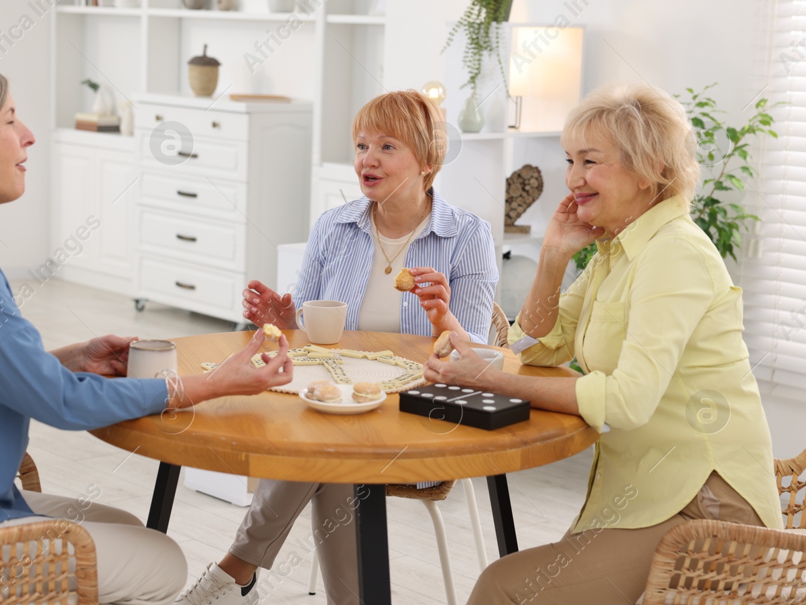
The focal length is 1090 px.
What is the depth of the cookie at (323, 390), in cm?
174.7
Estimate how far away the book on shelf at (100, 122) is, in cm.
672.3
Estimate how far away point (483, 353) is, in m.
1.926
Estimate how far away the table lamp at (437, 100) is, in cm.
400.8
